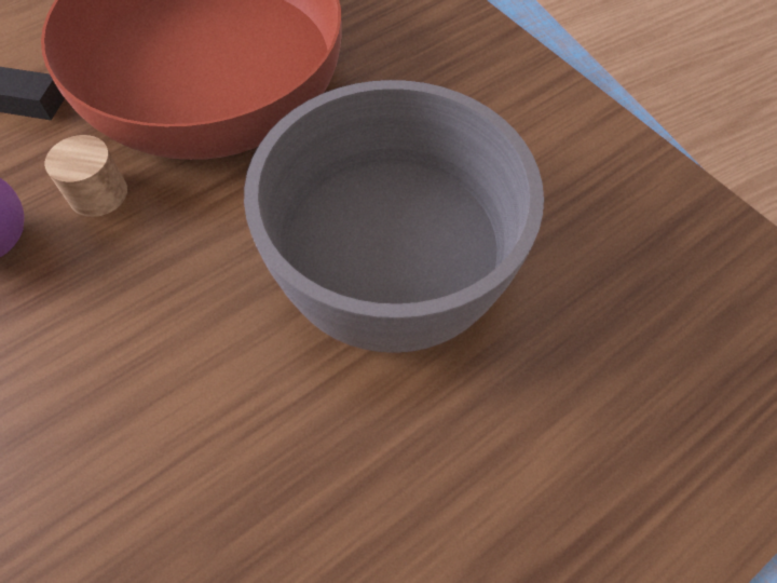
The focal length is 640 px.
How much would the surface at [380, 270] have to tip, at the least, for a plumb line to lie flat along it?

90 degrees

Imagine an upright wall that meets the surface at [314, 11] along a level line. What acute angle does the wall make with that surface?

26 degrees

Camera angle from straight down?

30 degrees

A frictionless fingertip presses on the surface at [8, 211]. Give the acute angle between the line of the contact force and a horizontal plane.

14 degrees

